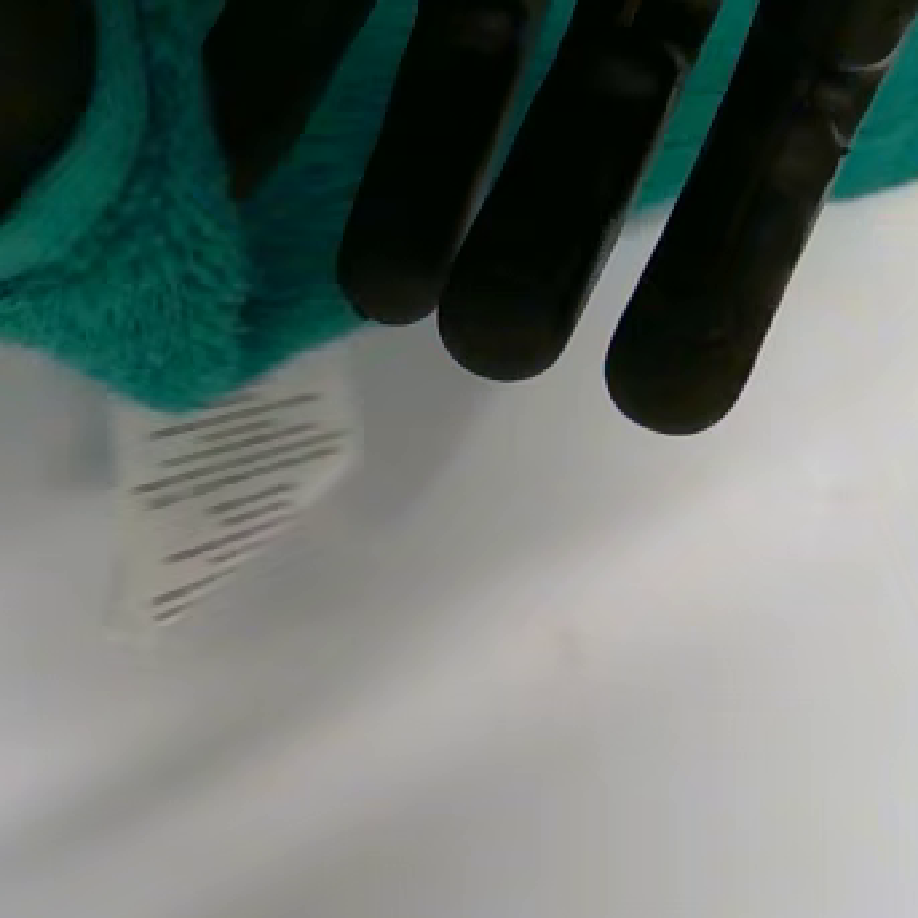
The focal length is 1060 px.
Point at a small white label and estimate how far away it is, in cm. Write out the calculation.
Location: (226, 477)
Edge pixels: (115, 521), (356, 458)
Span in pixels = sqrt((356 - 115)^2 + (521 - 458)^2) = 249 px
Physical span ≈ 4.2 cm
Depth = focal length * physical span / span in pixels = 1060 * 4.2 / 249 = 17.9 cm
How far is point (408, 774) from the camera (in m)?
0.19
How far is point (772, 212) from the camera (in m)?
0.12
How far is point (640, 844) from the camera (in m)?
0.20
